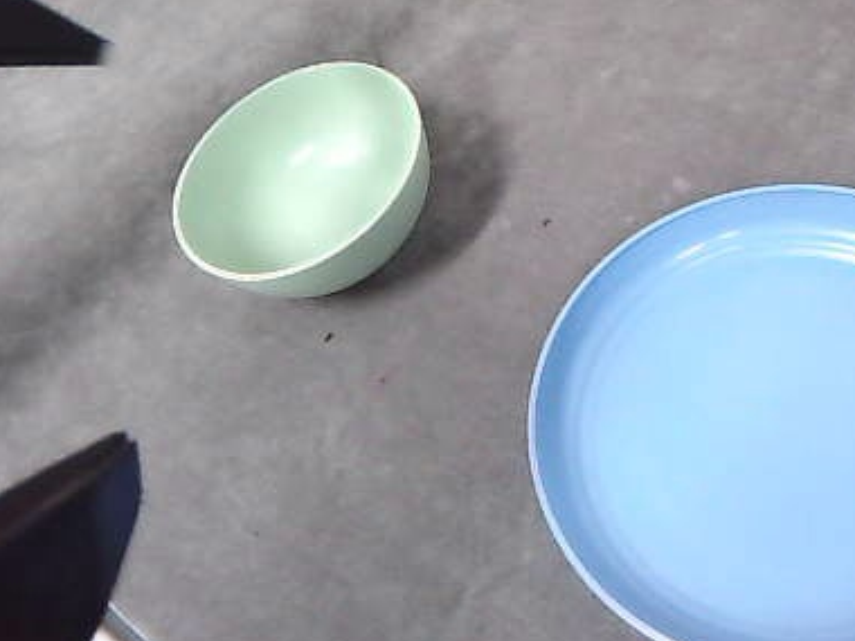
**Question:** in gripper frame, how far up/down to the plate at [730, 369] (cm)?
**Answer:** Down 13.7 centimetres.

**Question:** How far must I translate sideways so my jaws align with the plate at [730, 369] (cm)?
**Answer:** Right 9.0 centimetres.

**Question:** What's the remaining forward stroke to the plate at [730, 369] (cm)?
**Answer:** Around 26.4 centimetres.

